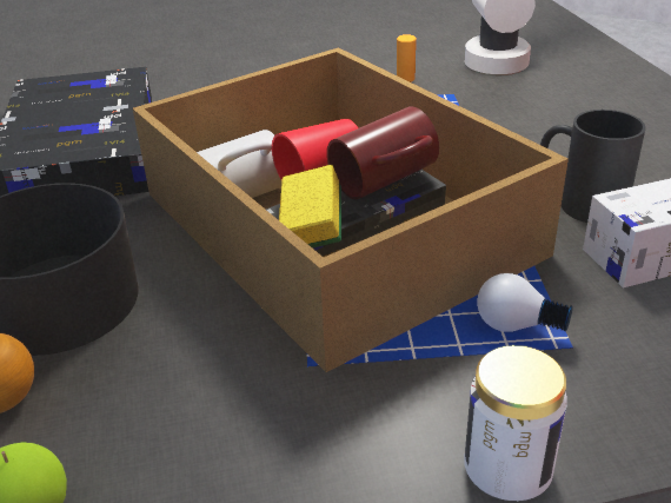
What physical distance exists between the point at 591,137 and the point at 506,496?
42.7 centimetres

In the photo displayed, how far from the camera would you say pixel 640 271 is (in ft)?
2.604

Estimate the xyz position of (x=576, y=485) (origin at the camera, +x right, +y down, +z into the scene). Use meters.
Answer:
(0.186, 0.181, 0.605)

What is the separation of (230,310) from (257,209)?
12.7 cm

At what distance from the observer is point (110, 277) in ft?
2.449

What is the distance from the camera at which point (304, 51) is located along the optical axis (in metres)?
1.372

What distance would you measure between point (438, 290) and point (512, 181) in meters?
0.126

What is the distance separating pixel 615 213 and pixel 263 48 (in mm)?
801

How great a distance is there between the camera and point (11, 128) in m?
1.030

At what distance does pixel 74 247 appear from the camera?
0.869 metres

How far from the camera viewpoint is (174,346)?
74.9 cm

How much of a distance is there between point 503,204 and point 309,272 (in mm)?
213

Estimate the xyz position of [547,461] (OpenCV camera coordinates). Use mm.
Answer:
(156, 154, 572)

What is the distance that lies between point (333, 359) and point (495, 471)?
191 mm

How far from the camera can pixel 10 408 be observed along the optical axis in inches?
26.44

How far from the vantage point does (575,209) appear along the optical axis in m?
0.901

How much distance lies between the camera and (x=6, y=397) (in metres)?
0.657

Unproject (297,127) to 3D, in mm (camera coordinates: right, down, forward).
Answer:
(-53, -170, 1059)
